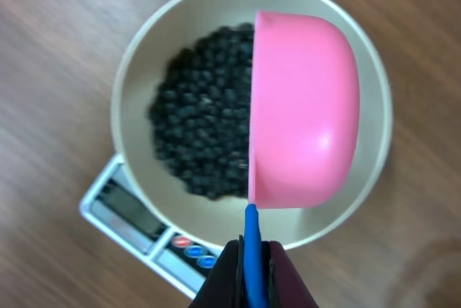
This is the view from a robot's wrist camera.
distance between the pink scoop at (x=305, y=96) and the bowl at (x=220, y=4) (mm):
139
the pink scoop tip-to-tip length (mm):
69
nearest to cam (the bowl at (x=220, y=4)|the pink scoop):
pink scoop
